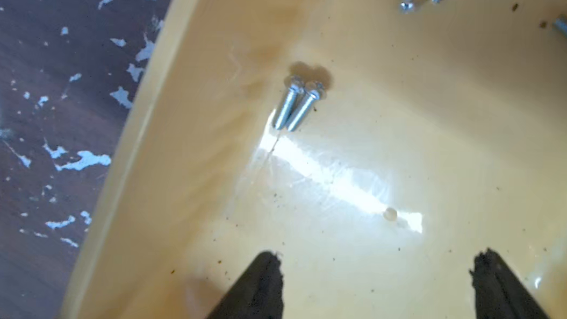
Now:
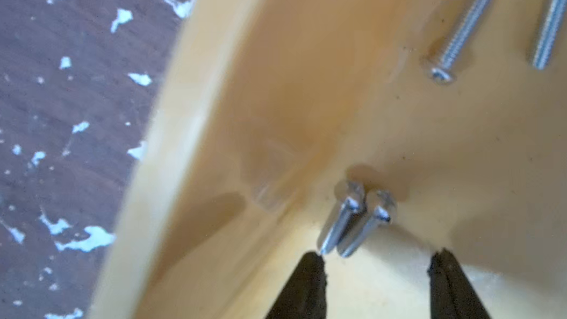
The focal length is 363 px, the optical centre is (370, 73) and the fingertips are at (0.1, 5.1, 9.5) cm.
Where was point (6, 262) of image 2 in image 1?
[16, 182]
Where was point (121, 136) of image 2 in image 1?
[105, 83]
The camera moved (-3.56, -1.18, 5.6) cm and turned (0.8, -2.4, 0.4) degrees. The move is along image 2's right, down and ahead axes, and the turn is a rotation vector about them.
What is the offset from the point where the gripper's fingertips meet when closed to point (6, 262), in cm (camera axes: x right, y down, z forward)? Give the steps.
In image 1: (16, 182)
Lens distortion: small
Corrected for the turn = (16, 182) rotated by (-0.8, 2.4, -0.4) degrees = (44, 186)
Disparity in y = 186 - 262 = -76 px
Pixels from centre = 186 - 73 = 113 px
Depth = (focal length * move down - pixels from centre * move ahead) / disparity = (363 * (-1.18) - 113 * 5.6) / (-76) = (-428.34 - 632.8) / (-76) = -1061.14 / (-76) = 14.0 cm
Right of the camera ~ -14.1 cm
Down from the camera ~ 6.8 cm
From the fingertips = (right, down, depth) - fingertips = (-14.1, 6.8, 14.0) - (0.1, 5.1, 9.5) = (-14.2, 1.7, 4.5) cm
Between the fingers? no
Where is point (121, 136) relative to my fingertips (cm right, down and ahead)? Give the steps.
In image 1: (105, 83)
Lens distortion: small
Corrected for the turn = (105, 83) rotated by (-0.8, 2.4, -0.4) degrees = (128, 89)
Disparity in y = 89 - 136 = -47 px
Pixels from centre = 89 - 73 = 16 px
Depth = (focal length * move down - pixels from centre * move ahead) / disparity = (363 * (-1.18) - 16 * 5.6) / (-47) = (-428.34 - 89.6) / (-47) = -517.94 / (-47) = 11.0 cm
Right of the camera = (x - centre x) * depth / focal length = (121 - 370) * 11.0 / 363 = -7.5 cm
Down from the camera = (y - centre y) * depth / focal length = (136 - 73) * 11.0 / 363 = 1.9 cm
From the fingertips = (right, down, depth) - fingertips = (-7.5, 1.9, 11.0) - (0.1, 5.1, 9.5) = (-7.6, -3.2, 1.5) cm
Between the fingers? no
